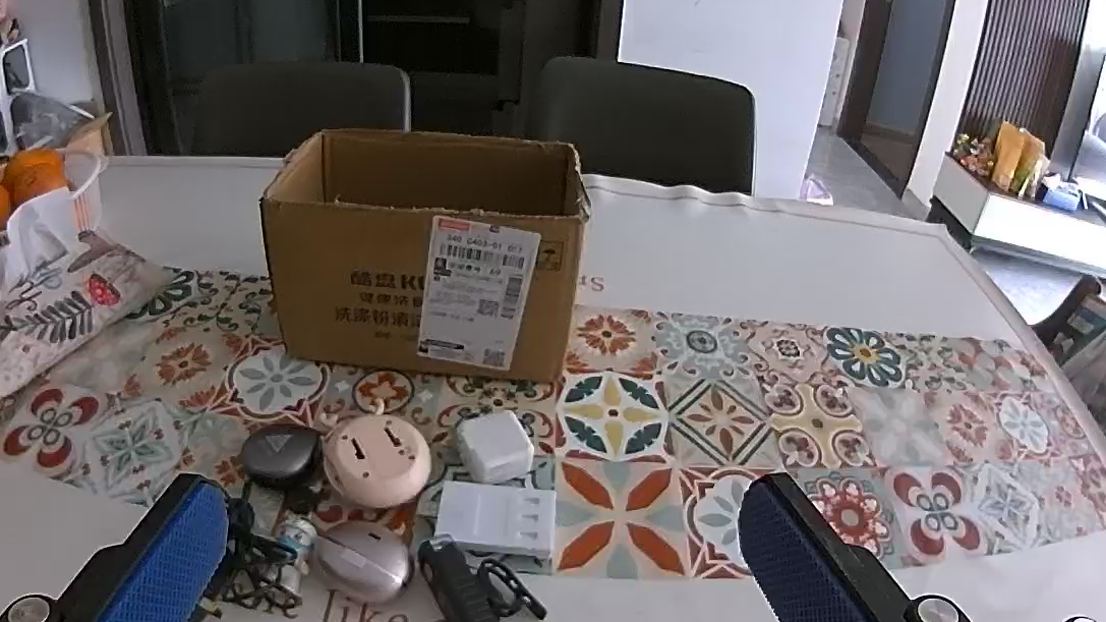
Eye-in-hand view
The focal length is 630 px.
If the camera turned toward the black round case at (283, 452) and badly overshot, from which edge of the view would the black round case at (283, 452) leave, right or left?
right
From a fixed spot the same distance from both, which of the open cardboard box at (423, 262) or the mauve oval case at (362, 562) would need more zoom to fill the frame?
the mauve oval case
